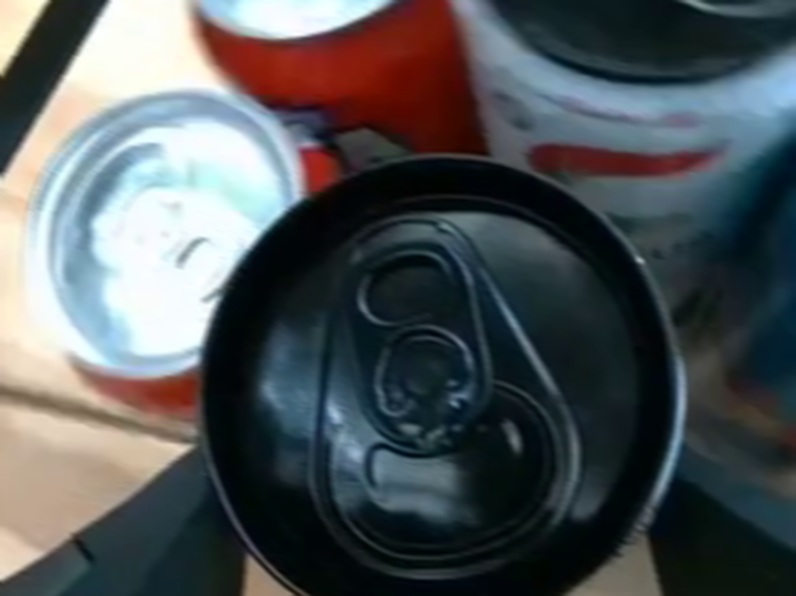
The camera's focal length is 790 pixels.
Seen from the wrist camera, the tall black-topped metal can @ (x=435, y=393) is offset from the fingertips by 6 mm to the left.
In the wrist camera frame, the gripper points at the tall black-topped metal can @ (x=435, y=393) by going up.
